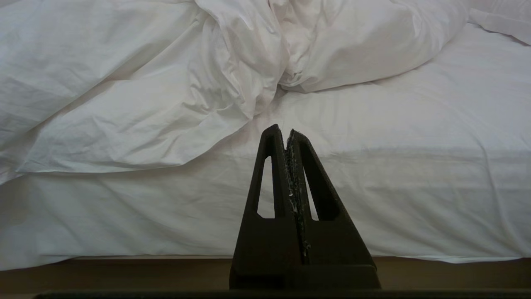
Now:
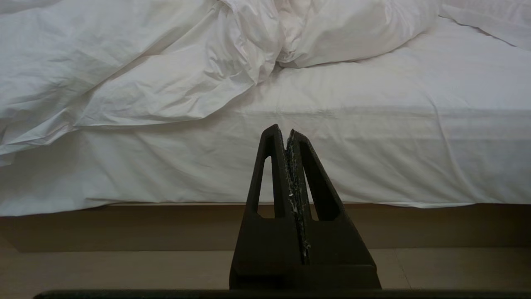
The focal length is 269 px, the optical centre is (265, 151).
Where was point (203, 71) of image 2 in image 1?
[182, 103]
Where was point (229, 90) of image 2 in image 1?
[216, 128]
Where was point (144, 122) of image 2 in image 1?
[106, 169]
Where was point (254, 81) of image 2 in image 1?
[249, 117]
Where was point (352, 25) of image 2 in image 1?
[374, 41]
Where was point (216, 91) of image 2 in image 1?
[200, 129]
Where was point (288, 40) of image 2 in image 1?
[292, 59]
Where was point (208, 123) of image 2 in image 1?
[190, 168]
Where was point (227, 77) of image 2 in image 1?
[214, 110]
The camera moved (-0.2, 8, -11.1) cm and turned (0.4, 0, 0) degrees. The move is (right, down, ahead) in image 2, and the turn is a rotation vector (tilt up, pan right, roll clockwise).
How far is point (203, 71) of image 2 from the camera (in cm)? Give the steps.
Same point in image 1: (182, 103)
Lens distortion: small
Corrected for the turn = (182, 103) rotated by (-0.4, 0, 0) degrees = (182, 105)
Shift in y = 105 - 71 = 34 px
Pixels from centre = 105 - 151 = -46 px
Depth = (focal length × move down - pixels from centre × move ahead) / shift = (269 × 8 - (-46) × (-11.1)) / 34 = (2152 - 510.6) / 34 = 1641.4 / 34 = 48.3 cm
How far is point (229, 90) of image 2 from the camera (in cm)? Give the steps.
Same point in image 1: (216, 128)
Lens distortion: small
Corrected for the turn = (216, 128) rotated by (-0.4, 0, 0) degrees = (216, 130)
Shift in y = 130 - 90 = 40 px
Pixels from centre = 130 - 151 = -21 px
Depth = (focal length × move down - pixels from centre × move ahead) / shift = (269 × 8 - (-21) × (-11.1)) / 40 = (2152 - 233.1) / 40 = 1918.9 / 40 = 48.0 cm
